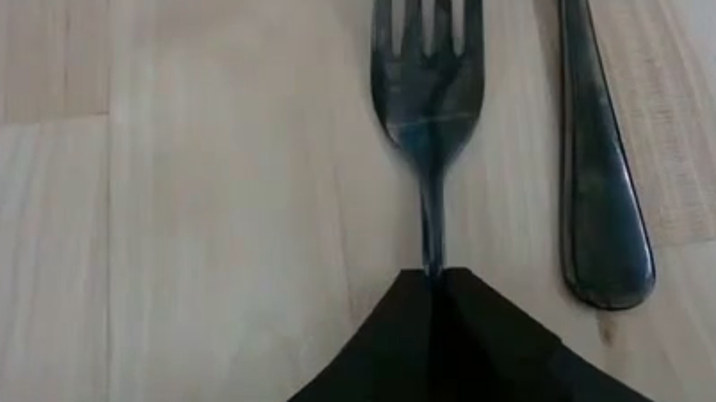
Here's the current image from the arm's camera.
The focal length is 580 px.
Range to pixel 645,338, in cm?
10 cm.
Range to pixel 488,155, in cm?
11 cm.
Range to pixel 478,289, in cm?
9 cm.
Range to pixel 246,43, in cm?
12 cm.
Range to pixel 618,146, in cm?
11 cm.
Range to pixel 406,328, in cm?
8 cm.
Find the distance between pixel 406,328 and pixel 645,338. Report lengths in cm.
5 cm.
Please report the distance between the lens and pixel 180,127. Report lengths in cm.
11 cm.
